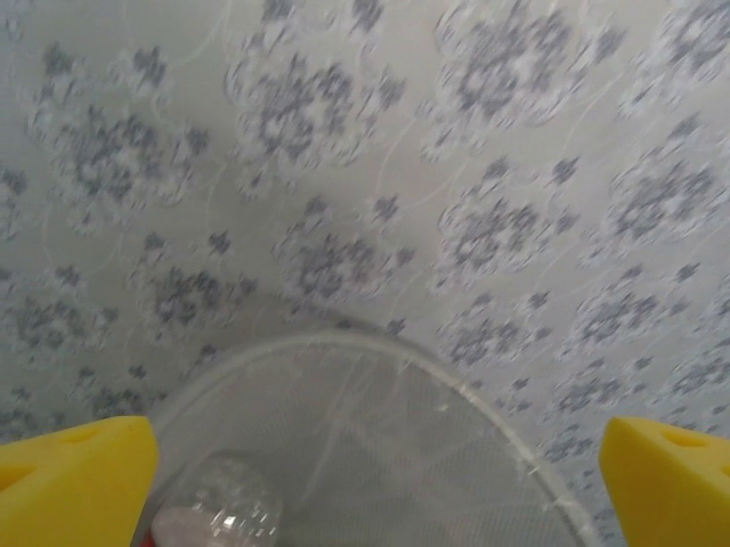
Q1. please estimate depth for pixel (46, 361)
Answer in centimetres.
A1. 28.3

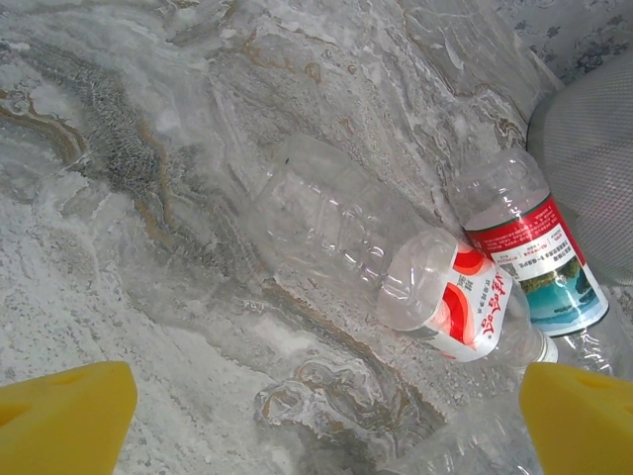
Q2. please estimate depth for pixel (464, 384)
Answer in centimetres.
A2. 27.6

